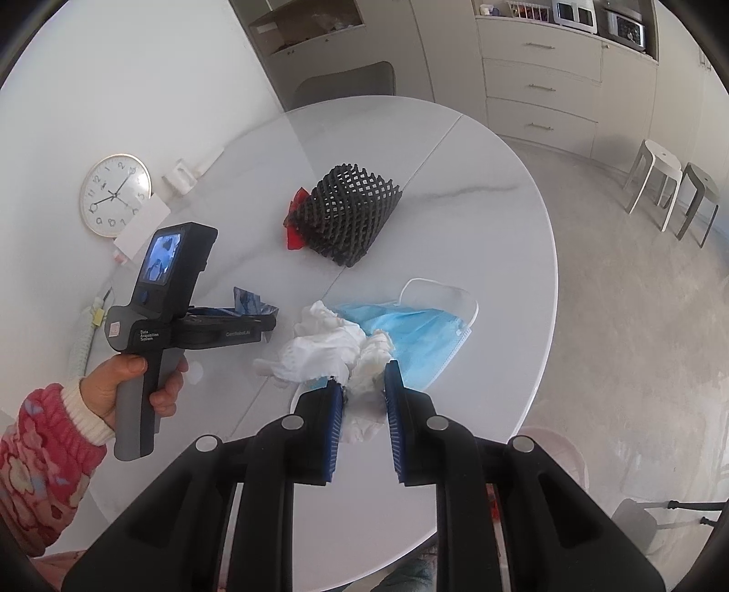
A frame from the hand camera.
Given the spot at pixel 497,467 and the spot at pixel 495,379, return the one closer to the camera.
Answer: The spot at pixel 497,467
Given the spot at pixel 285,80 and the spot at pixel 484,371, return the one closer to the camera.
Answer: The spot at pixel 484,371
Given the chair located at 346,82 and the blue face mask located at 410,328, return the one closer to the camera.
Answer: The blue face mask
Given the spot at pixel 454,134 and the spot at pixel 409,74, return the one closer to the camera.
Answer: The spot at pixel 454,134
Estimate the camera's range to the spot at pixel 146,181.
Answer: About 591mm
